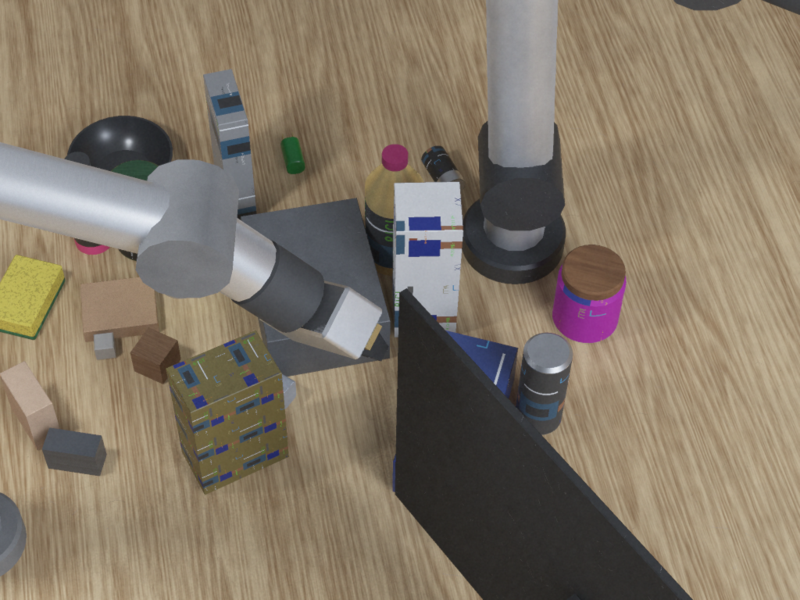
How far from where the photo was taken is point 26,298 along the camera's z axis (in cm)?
184.9

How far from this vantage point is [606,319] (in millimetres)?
1822

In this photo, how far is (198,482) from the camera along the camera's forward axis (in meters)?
1.742

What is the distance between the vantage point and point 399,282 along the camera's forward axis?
1774 millimetres

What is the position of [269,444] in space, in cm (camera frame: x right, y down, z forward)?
(-14.2, 15.8, 172.2)

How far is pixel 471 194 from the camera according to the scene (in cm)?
199.1

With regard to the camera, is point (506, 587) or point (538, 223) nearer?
point (506, 587)

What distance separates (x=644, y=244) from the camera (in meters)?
1.947

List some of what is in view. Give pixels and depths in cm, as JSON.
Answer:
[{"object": "box", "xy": [230, 135], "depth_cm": 182.9}, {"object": "battery", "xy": [441, 166], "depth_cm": 197.5}]

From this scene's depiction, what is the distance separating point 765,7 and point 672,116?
25.6 centimetres

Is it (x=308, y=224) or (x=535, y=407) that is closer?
(x=535, y=407)

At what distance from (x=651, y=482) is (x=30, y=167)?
0.841 meters

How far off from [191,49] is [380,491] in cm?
72.5

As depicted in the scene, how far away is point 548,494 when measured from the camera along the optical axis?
4.298ft

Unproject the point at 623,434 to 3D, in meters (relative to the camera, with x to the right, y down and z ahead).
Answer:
(0.252, 0.152, 1.786)

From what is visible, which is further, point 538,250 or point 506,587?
point 538,250

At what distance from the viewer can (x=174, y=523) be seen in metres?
1.712

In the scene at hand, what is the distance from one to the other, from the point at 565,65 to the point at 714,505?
0.680 metres
